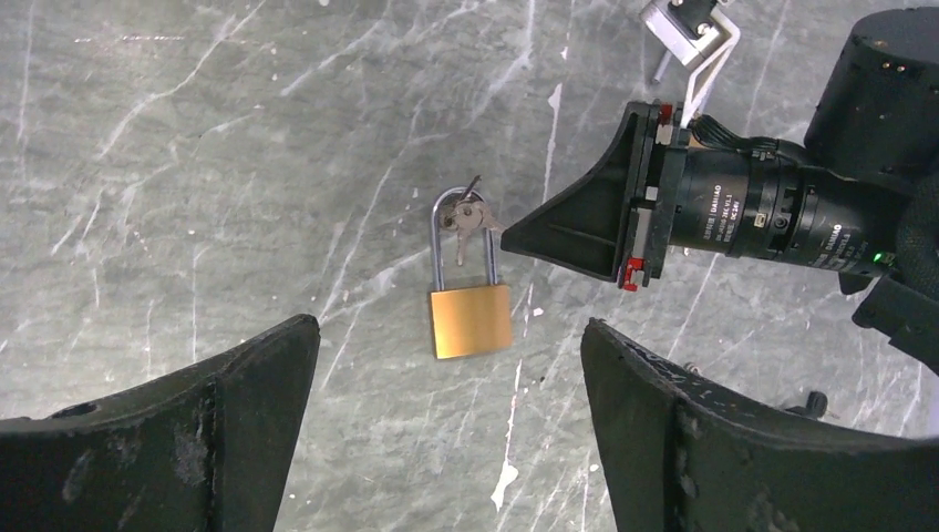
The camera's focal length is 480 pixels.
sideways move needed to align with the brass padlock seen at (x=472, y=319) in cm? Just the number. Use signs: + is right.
0.8
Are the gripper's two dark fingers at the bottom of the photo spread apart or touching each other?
Spread apart
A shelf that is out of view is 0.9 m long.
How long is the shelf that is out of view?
0.9 m
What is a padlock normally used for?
It is used to fasten things such as gates or lockers so they can't be opened without permission.
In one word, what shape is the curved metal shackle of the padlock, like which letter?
U
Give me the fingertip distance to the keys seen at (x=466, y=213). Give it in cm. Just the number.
19.4
